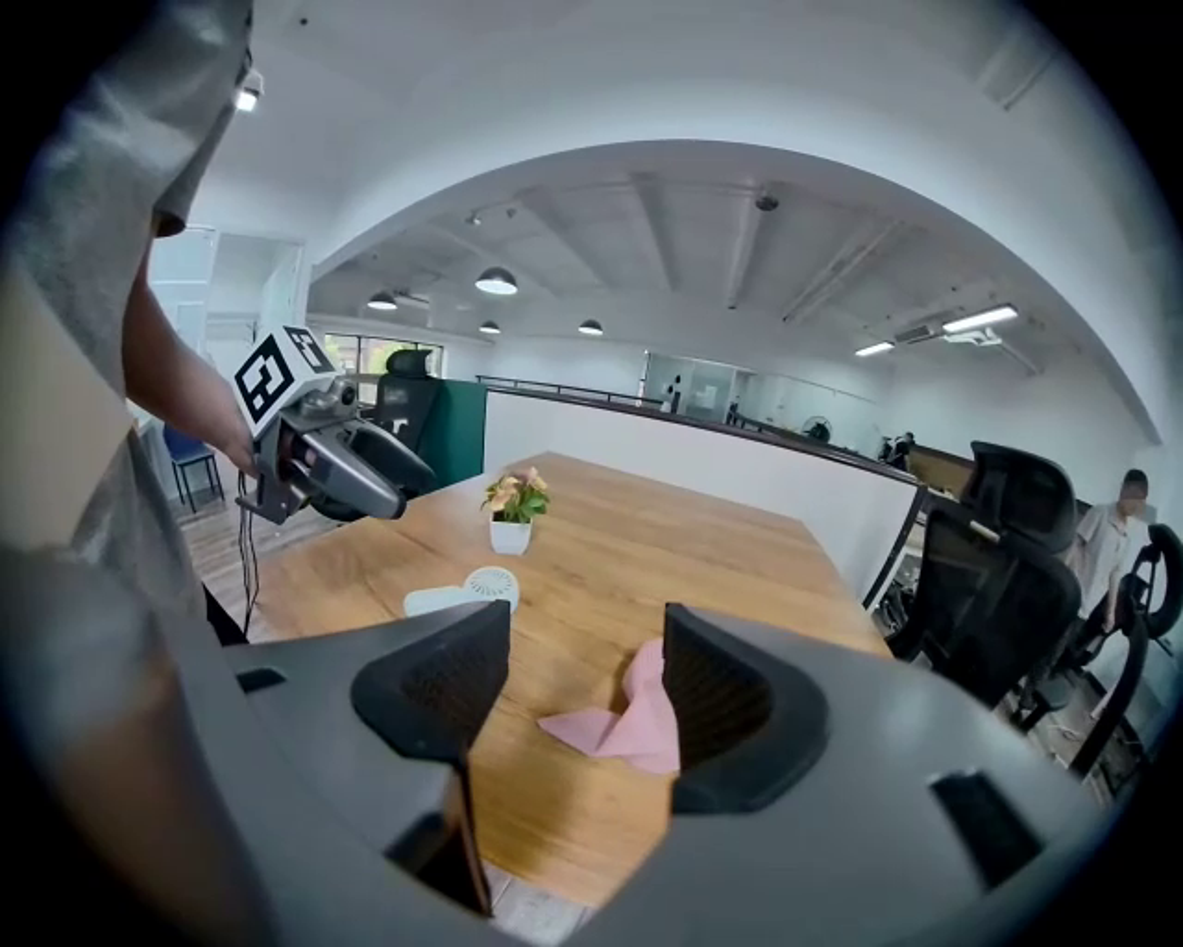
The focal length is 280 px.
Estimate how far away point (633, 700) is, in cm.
20.2
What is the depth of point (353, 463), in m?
0.17
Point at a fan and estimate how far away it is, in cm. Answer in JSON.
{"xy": [816, 430], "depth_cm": 216.9}
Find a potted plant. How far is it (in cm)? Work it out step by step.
Pixel: (520, 498)
Edges: (509, 474), (526, 546)
Apparent span = √((526 − 509)² + (546 − 474)²) = 74 px
Physical span ≈ 12.6 cm
Depth = focal length × physical span ÷ apparent span = 280 × 12.6 ÷ 74 = 47.7 cm
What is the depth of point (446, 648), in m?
0.06
